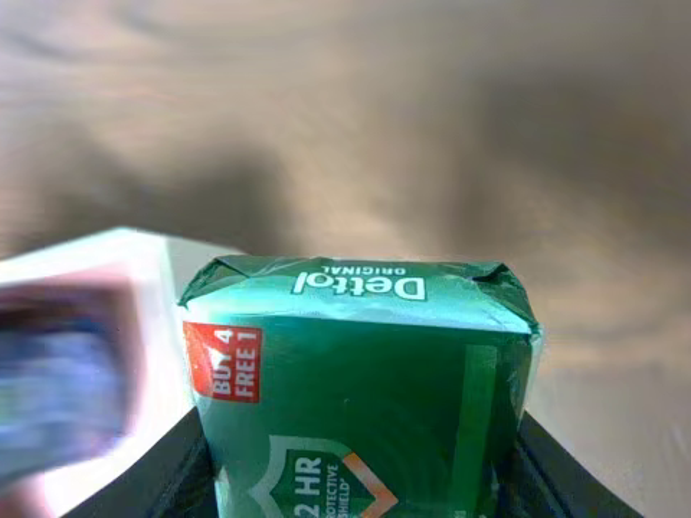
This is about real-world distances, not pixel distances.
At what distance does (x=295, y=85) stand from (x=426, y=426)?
254 millimetres

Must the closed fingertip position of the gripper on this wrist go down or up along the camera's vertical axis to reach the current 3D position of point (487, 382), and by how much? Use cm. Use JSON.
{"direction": "up", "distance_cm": 1.8}

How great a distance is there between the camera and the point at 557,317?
0.759ft

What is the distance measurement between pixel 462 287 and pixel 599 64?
22.9cm

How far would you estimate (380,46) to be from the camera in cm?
26.9

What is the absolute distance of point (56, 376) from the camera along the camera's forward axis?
24.0 centimetres

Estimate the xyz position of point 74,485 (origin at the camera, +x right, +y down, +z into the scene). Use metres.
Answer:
(-0.168, 0.140, 0.294)

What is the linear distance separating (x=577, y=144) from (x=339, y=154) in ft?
0.421

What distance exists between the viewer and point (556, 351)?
23.0 centimetres

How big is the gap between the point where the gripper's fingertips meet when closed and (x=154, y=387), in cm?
22.8

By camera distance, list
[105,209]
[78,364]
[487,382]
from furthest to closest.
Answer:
[105,209], [78,364], [487,382]

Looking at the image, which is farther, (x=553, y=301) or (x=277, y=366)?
(x=553, y=301)

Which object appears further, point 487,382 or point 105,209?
point 105,209

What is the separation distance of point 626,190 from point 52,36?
0.382 metres

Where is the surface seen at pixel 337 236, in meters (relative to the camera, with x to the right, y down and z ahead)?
(-0.004, -0.013, 0.265)

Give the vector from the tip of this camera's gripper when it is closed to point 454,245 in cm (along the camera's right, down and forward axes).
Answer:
(5.5, -4.2, 15.3)

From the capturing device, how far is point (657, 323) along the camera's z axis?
0.721 feet

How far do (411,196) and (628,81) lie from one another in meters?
0.126

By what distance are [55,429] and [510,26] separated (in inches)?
12.34

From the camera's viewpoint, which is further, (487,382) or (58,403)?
(58,403)

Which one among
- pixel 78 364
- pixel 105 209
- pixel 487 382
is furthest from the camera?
pixel 105 209

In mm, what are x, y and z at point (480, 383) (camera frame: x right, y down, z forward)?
(18, 17, 62)

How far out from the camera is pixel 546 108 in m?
0.242

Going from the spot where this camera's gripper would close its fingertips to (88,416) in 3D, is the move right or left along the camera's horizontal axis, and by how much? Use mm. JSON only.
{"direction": "left", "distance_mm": 139}

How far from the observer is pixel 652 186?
0.740ft

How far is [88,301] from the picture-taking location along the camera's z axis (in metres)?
0.287

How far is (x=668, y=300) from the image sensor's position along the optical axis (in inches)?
8.63
